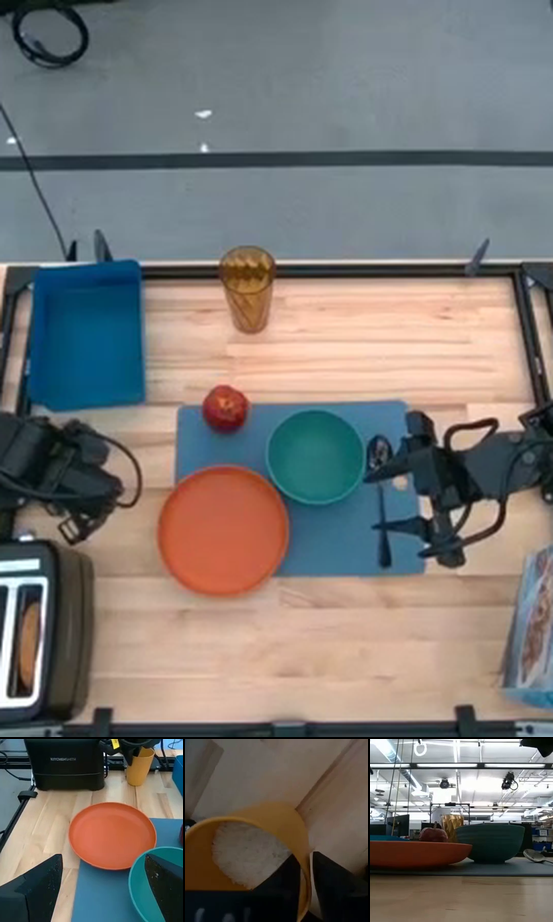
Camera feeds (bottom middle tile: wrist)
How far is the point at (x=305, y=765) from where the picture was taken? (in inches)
about 6.3 inches
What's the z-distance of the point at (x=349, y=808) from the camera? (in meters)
about 0.164 meters
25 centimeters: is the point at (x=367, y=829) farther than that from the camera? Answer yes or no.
no
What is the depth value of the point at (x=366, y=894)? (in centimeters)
about 4.6 centimeters
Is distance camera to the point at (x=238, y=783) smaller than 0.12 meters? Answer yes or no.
no
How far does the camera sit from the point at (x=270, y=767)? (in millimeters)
about 167 millimeters
